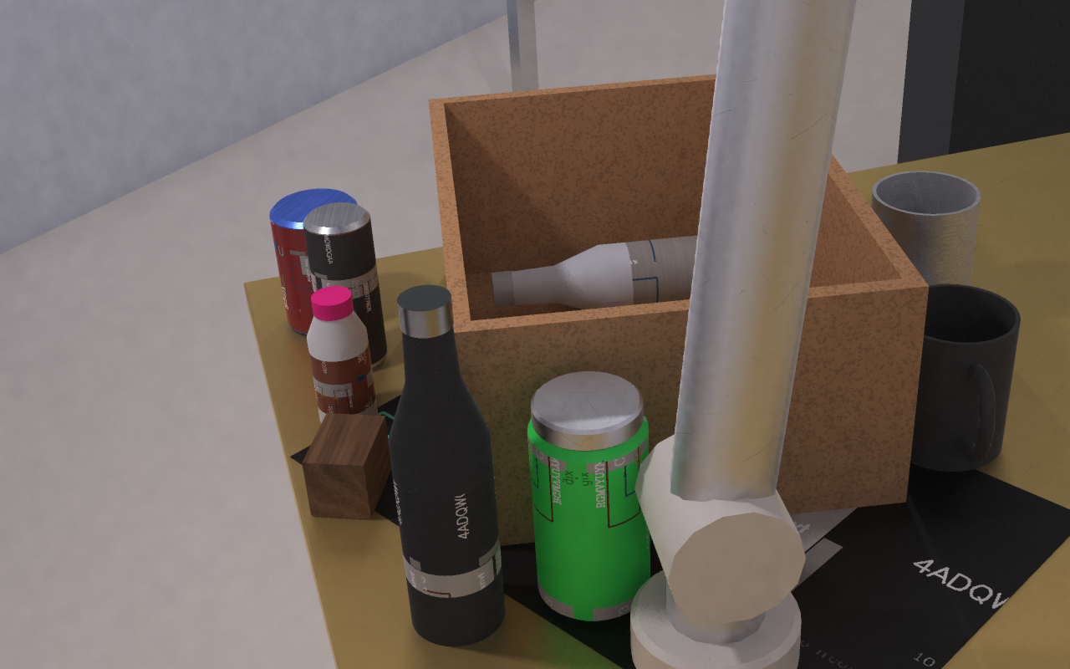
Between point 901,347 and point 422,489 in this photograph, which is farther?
point 901,347

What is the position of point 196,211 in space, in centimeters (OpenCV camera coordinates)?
(-86.8, -31.6, 351.6)

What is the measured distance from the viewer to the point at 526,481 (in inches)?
35.64

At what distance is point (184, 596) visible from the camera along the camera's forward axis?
2239 mm

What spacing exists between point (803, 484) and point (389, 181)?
2.78m

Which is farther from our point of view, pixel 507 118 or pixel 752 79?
pixel 507 118

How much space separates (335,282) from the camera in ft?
3.56

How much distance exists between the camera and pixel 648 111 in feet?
3.93

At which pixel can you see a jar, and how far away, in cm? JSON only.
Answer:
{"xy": [588, 494], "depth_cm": 80.4}

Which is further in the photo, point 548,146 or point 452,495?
point 548,146

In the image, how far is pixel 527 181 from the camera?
1220mm

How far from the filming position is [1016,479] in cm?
96.4

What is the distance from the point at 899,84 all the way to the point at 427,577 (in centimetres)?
348.4

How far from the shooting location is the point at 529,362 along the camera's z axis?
85.9cm

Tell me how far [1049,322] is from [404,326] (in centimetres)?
63.1

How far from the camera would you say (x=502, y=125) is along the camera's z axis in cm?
119.1

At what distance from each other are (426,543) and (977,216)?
1.807ft

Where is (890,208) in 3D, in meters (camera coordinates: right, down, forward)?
(0.282, -0.100, 1.089)
